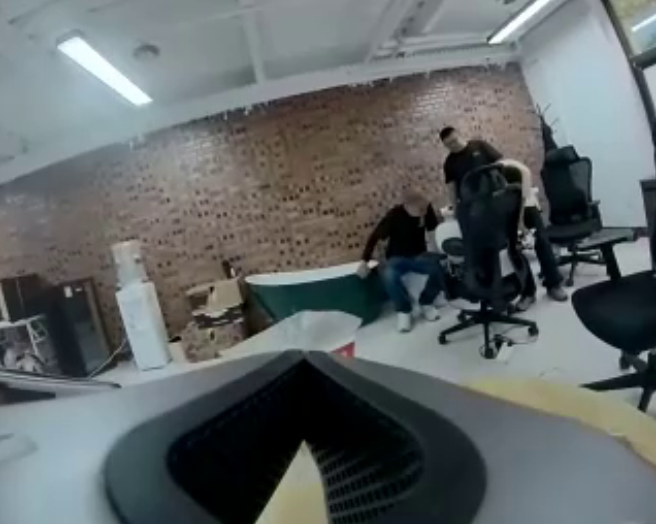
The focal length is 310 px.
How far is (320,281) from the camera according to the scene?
9.488ft

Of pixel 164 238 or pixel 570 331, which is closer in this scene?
pixel 570 331

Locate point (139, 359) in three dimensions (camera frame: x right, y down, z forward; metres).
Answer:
(-1.962, 1.090, 2.959)

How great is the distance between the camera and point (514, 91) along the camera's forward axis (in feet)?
11.805

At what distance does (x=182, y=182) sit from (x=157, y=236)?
2.234 feet

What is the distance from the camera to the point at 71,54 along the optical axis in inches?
55.46

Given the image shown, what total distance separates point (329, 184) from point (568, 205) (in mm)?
2555

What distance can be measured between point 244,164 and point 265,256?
1.076 m

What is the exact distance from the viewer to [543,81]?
3.322 m

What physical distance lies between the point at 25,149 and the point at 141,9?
3.007m

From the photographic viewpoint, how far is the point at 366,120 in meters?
3.403

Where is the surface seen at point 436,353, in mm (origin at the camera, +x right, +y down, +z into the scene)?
(768, 665, 2172)

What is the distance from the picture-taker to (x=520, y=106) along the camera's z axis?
3618 millimetres

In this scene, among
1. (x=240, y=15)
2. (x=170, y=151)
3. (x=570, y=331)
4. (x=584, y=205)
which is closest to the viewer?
(x=570, y=331)

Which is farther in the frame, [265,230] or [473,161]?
[265,230]

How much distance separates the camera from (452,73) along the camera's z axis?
3494 millimetres

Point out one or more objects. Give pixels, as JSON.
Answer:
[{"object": "tea bag", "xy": [302, 337]}]

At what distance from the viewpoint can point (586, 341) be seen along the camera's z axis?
64.73 inches
